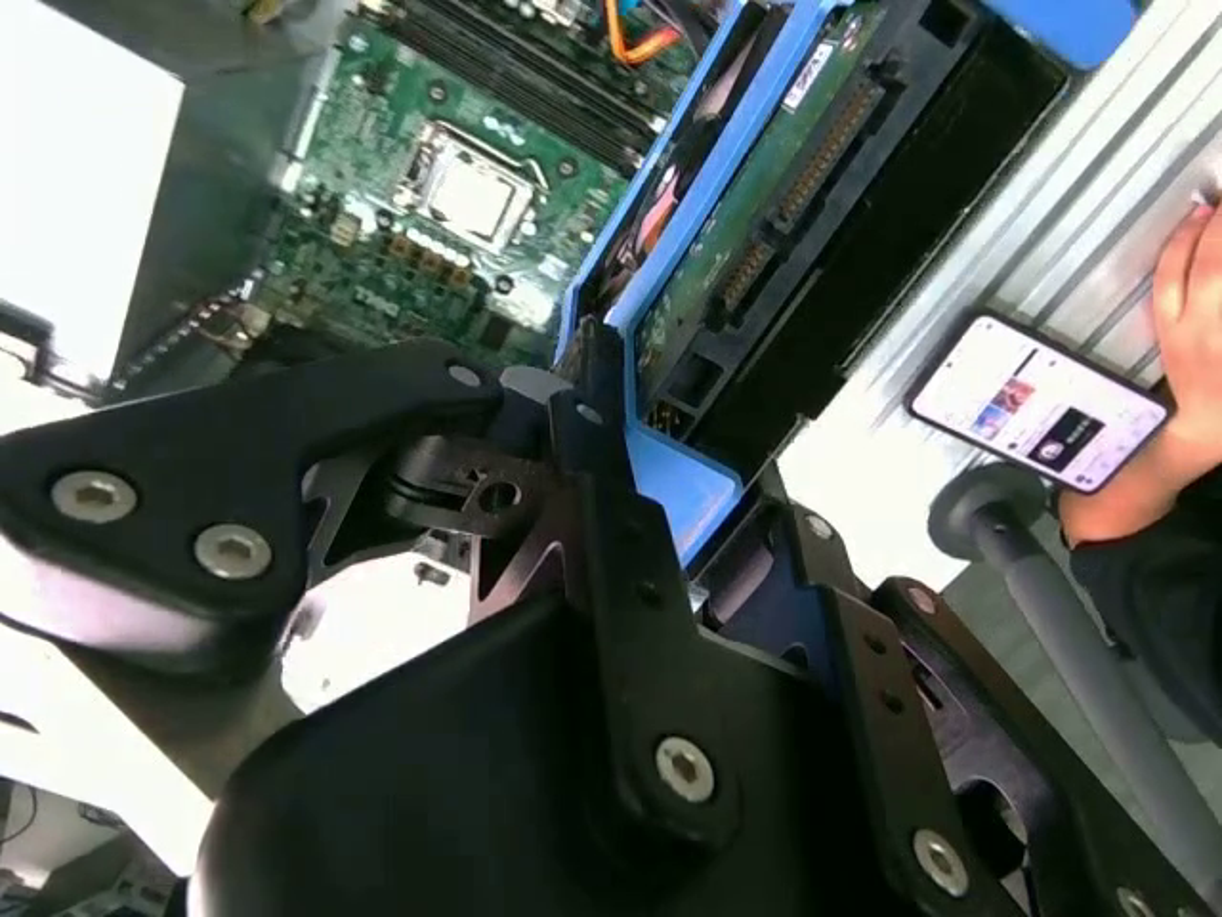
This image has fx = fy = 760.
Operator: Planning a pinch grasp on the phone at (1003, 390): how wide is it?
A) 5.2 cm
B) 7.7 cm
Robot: B)
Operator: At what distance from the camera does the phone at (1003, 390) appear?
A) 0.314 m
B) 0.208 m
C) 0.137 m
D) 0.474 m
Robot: D)
